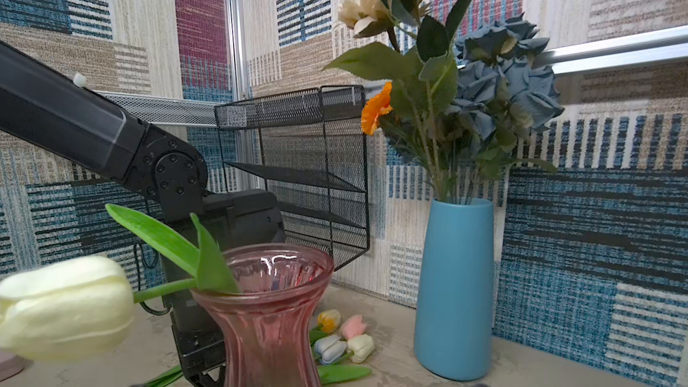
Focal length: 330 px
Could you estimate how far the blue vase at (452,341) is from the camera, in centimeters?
41.1
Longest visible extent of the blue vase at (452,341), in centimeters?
21.1
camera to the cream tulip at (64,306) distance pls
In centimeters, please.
11.2
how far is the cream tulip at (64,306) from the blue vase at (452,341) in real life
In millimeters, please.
417
